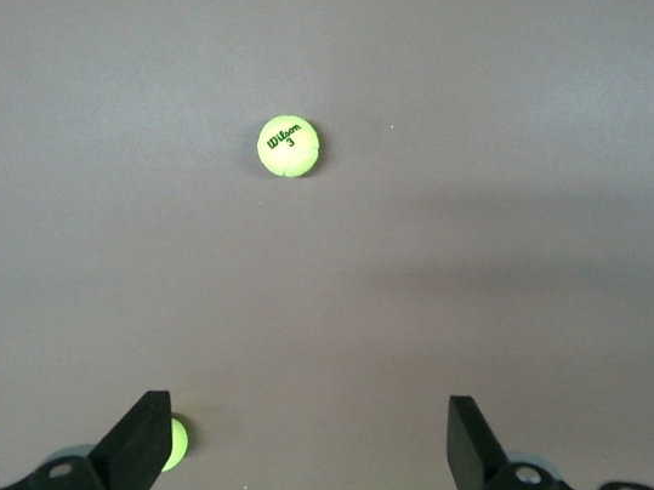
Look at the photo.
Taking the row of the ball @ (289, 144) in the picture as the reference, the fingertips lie below it.
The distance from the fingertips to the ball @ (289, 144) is 387 millimeters.
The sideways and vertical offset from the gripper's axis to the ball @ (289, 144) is 45 millimeters left and 139 millimeters up.
